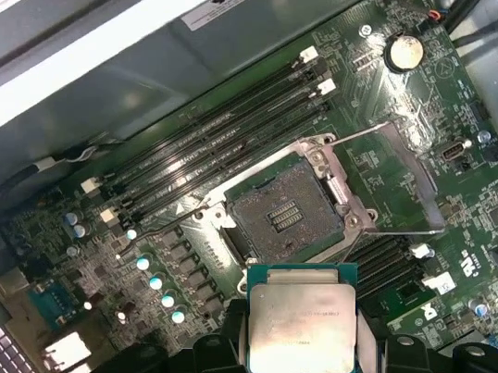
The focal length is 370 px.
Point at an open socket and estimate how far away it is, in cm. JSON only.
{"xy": [279, 214], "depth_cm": 23.4}
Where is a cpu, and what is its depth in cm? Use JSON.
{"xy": [303, 326], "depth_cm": 14.8}
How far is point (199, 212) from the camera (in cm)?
23.3
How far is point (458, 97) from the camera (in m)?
0.231
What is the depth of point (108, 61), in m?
0.080
